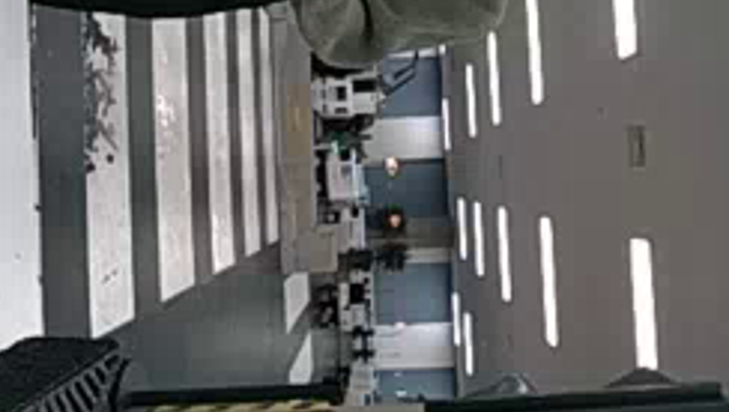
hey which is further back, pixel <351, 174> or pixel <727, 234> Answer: Pixel <351, 174> is further away.
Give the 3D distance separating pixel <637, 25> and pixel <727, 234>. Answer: Roughly 151 cm.
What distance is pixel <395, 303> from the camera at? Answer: 961 cm, roughly.
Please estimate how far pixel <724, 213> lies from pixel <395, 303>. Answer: Roughly 676 cm in a straight line.
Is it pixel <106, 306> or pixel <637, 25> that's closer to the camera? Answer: pixel <106, 306>
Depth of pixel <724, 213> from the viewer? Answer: It's roughly 311 cm from the lens.
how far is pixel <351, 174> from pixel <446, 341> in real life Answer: That's roughly 294 cm.
